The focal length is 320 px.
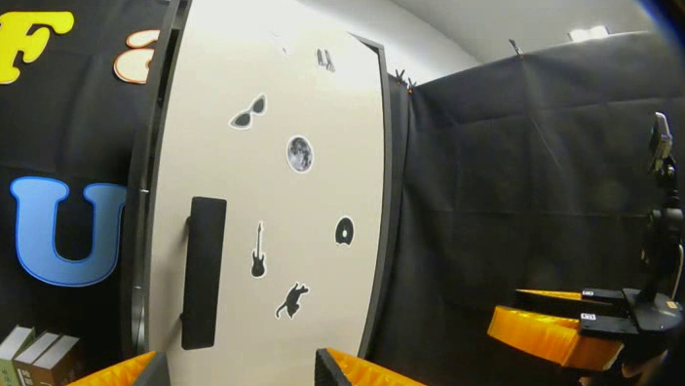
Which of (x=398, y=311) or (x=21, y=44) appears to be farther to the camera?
(x=398, y=311)

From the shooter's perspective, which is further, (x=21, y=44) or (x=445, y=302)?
(x=445, y=302)

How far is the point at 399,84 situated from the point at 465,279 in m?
1.039

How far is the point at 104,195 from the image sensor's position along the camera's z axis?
616mm

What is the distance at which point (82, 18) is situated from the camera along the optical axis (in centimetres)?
55.8

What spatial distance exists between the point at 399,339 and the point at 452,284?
14.42 inches

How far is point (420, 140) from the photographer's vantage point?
1413mm

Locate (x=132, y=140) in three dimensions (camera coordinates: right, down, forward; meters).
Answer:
(-0.545, -0.170, 0.679)

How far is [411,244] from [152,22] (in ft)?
4.501

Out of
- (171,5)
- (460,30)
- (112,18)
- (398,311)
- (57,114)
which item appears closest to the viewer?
(171,5)

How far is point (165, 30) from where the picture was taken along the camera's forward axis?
1.150 ft

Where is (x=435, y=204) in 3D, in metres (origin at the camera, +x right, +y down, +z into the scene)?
(0.395, 0.048, 1.277)

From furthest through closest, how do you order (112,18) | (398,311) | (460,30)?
(460,30)
(398,311)
(112,18)

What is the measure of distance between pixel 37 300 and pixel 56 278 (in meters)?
0.095

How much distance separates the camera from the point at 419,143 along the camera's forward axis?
1412 millimetres

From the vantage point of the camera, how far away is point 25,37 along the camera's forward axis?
429mm

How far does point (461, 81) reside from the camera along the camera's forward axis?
124.8 cm

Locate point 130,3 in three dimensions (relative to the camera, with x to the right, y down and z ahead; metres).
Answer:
(-0.615, -0.746, 0.671)

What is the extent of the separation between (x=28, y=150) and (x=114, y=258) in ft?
1.342

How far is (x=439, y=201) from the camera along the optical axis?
1.264m

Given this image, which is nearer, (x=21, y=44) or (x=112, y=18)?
(x=21, y=44)

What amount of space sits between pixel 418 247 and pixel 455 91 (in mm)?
775

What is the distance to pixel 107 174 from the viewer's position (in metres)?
0.625
